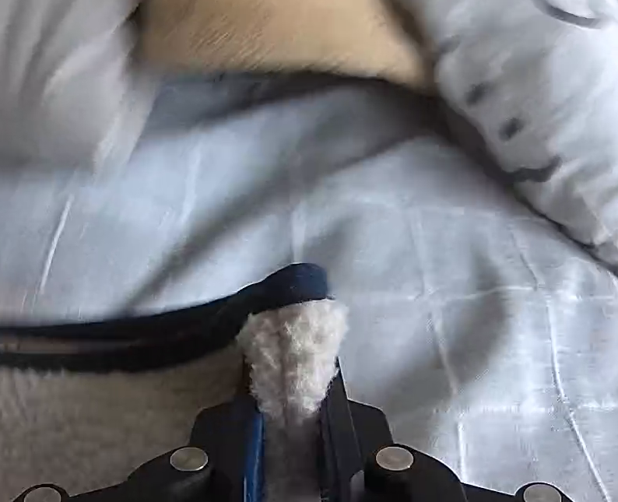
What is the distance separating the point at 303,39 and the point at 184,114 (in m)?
0.126

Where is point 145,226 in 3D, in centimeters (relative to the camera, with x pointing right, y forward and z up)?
(-9.1, 25.5, 1.3)

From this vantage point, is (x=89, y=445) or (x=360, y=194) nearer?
(x=89, y=445)

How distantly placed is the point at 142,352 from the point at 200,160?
0.156 metres

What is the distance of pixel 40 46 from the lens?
0.659ft

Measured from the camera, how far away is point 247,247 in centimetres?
25.7

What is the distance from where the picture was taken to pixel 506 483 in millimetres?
169

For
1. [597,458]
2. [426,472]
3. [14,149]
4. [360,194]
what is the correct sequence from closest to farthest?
[426,472]
[597,458]
[14,149]
[360,194]

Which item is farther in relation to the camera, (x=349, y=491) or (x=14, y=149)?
(x=14, y=149)

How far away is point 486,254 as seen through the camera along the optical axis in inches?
10.48

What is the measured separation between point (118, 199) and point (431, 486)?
23.2 centimetres

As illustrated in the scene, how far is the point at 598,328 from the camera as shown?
0.805 ft

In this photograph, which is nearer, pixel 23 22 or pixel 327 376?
pixel 327 376

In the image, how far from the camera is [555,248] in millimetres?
281

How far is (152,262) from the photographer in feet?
0.808

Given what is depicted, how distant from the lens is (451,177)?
31.5 cm

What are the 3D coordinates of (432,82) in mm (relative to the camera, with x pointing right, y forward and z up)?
(83, 299, 112)

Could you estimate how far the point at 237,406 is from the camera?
10.0 cm

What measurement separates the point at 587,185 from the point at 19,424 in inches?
12.79

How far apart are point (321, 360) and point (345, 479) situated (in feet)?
0.112

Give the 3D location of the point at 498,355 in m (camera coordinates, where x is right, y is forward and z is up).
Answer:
(0.091, 0.214, -0.050)

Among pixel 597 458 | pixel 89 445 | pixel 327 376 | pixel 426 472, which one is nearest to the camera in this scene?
pixel 426 472

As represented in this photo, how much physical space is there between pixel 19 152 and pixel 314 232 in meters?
0.174
